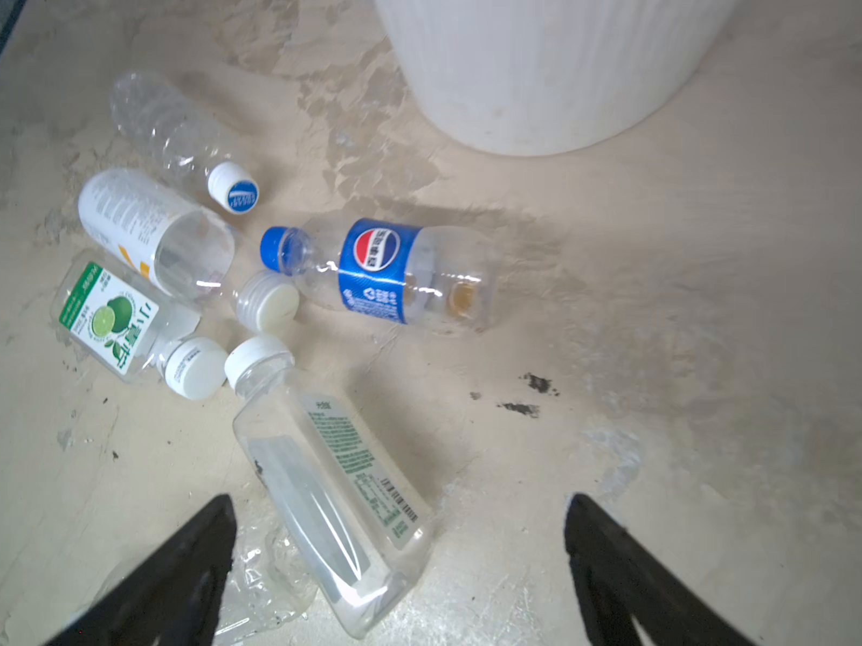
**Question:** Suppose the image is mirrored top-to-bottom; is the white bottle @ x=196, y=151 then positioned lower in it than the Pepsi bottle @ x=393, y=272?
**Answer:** Yes

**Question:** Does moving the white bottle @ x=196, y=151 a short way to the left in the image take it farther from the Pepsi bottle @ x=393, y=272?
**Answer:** Yes

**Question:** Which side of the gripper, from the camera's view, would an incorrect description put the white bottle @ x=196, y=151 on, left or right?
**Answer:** Right

